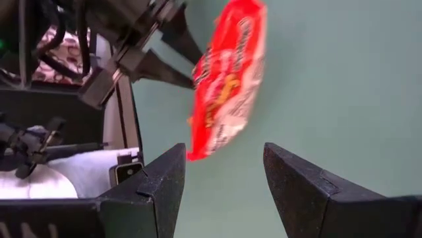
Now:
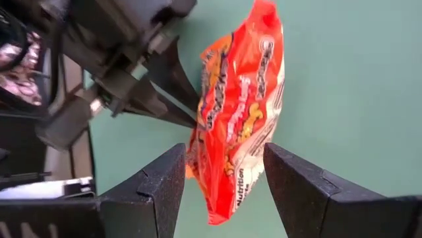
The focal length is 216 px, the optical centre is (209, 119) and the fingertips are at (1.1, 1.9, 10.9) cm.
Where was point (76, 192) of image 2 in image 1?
[128, 162]
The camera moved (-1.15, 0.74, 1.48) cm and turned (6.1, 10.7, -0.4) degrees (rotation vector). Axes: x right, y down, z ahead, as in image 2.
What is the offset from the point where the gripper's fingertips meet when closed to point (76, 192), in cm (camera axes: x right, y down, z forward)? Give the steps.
Same point in image 1: (128, 162)
Lens distortion: small
With the camera's turn undone = (128, 162) rotated by (-6.1, -10.7, 0.4) degrees = (74, 191)
Parallax in x = 74 - 76 = -2 px, too small to triangulate
Estimated depth ~ 27.9 cm
Right of the camera ~ -17.4 cm
Down from the camera ~ 9.6 cm
From the fingertips = (right, down, depth) - fingertips = (-17.4, 9.6, 27.9) - (1.1, 1.9, 10.9) = (-18.5, 7.7, 17.0) cm
Is that point where the fingertips would close? no
